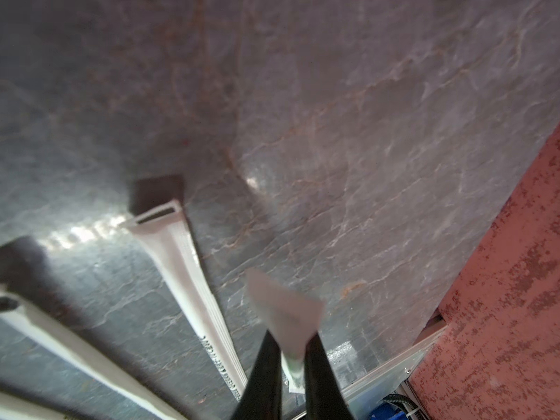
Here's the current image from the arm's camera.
Tell me whether point x=392, y=274 is closer to the camera than point x=328, y=186.
no
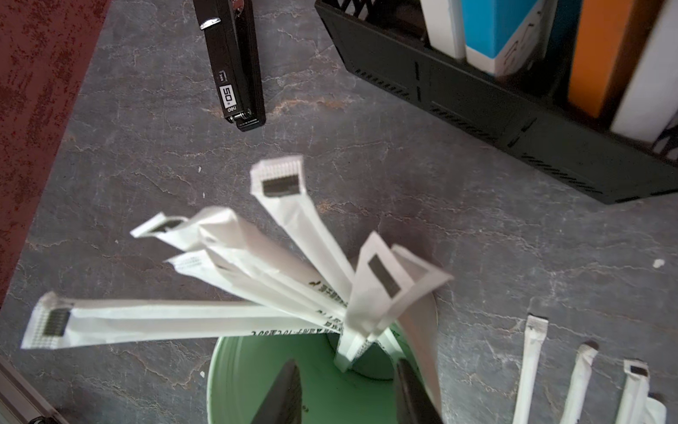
Tell me whether point x=654, y=160 is closer to the camera than point x=9, y=202.
yes
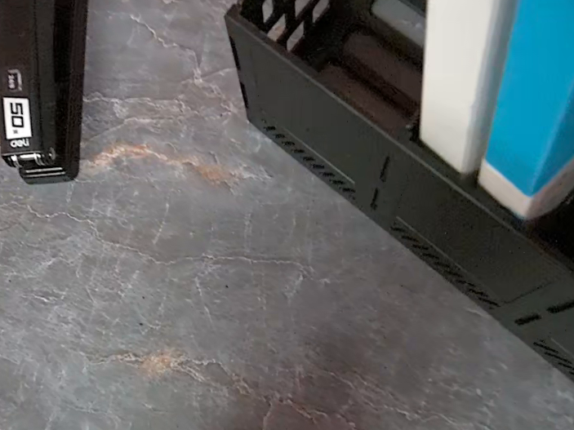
Tell me whether point x=268, y=427 is closer to the camera than point x=171, y=171.
yes
